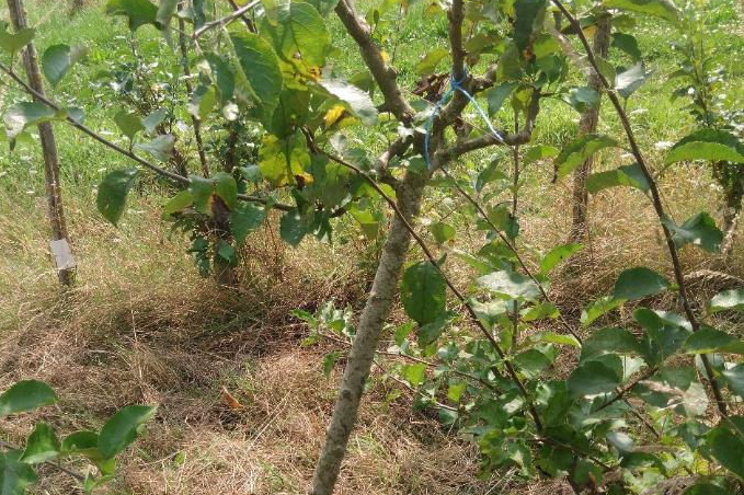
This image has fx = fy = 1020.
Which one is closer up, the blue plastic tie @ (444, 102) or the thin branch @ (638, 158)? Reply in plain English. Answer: Looks like the thin branch.
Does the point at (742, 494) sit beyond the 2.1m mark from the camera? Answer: No.
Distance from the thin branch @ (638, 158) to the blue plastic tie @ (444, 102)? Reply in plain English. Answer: That's roughly 0.27m.
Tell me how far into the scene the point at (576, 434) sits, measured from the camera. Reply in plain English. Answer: The camera is 1.25m from the point at (576, 434).
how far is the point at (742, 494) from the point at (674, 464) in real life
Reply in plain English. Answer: Around 0.16m, point to point.
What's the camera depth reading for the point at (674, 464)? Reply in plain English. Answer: About 1.29m from the camera.
